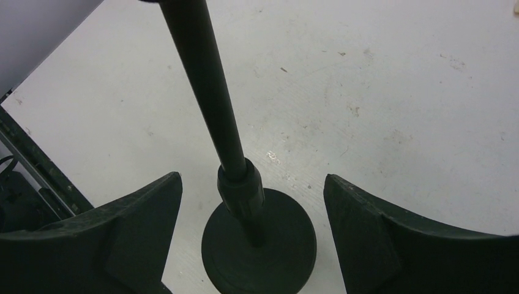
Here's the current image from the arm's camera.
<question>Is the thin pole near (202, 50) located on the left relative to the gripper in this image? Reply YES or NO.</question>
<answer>YES</answer>
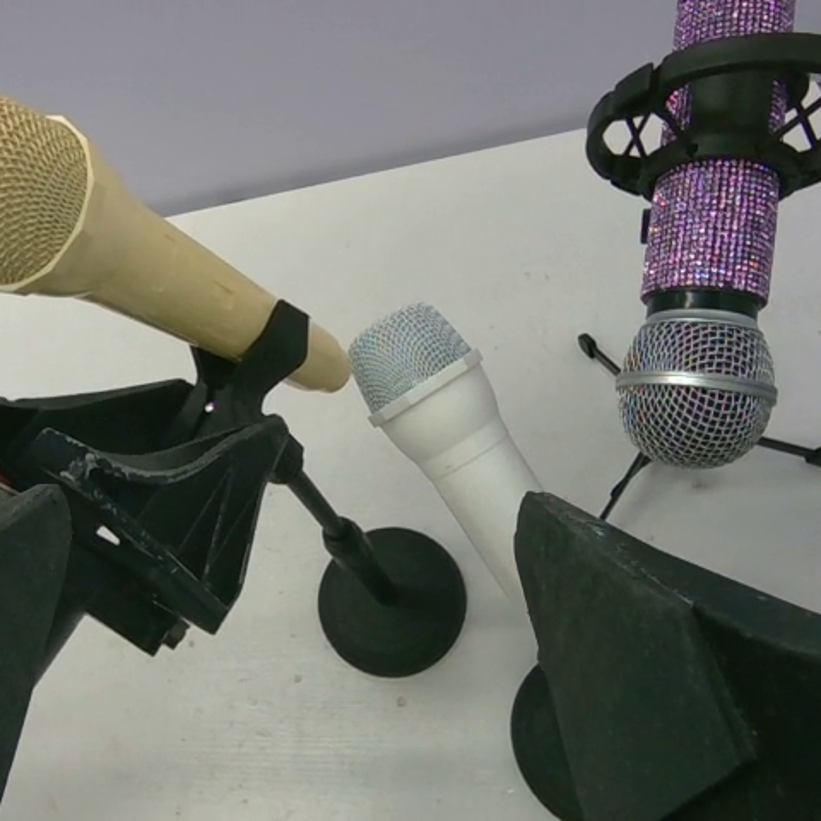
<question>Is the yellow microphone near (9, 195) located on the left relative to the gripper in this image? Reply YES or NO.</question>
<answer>YES</answer>
